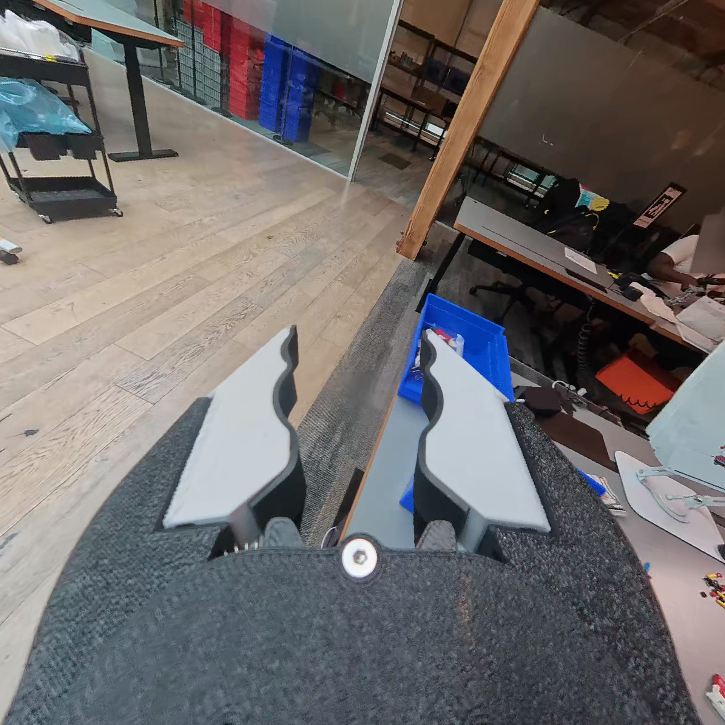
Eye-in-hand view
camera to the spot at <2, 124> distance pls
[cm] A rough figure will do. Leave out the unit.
127
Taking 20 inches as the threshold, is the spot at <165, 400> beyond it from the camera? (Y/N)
Y
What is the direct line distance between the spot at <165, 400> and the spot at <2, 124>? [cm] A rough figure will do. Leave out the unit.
136
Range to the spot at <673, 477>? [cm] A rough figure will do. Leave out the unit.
75
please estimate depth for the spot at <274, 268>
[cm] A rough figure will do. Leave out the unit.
198
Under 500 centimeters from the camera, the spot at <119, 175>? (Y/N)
Y
